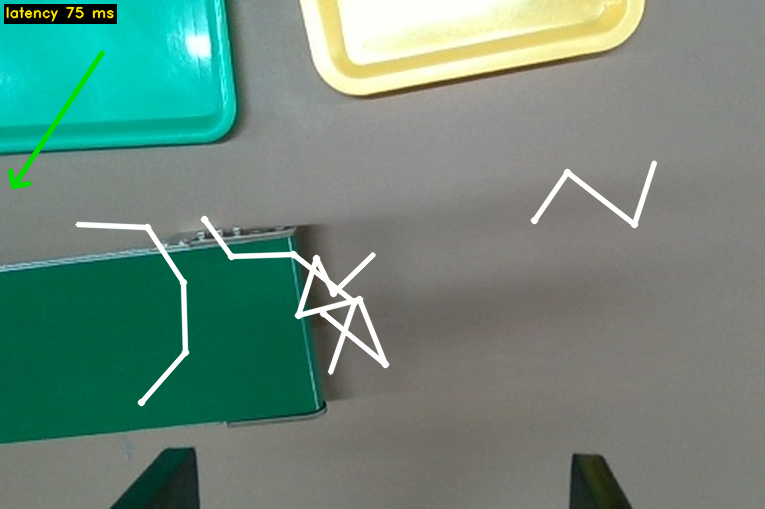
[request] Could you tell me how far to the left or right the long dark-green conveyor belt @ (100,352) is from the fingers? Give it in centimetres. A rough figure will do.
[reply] 25 cm to the left
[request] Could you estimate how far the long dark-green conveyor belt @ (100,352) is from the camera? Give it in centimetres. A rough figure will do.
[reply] 51 cm
